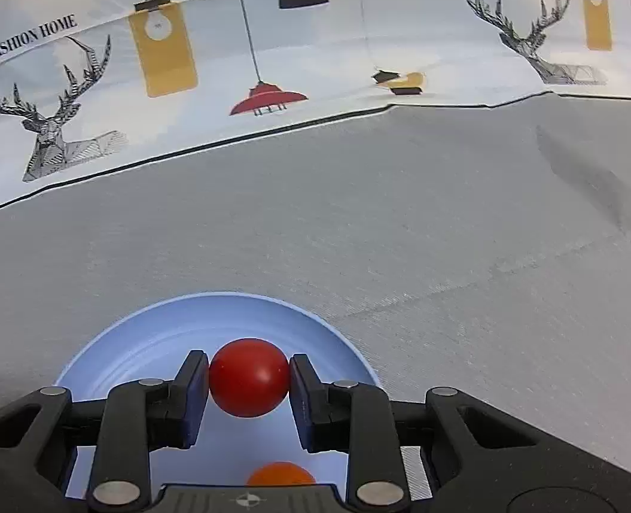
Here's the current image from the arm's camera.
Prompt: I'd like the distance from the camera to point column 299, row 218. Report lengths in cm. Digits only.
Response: 34.1

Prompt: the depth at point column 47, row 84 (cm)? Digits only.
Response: 43.9

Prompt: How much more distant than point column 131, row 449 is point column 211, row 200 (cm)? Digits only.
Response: 29.4

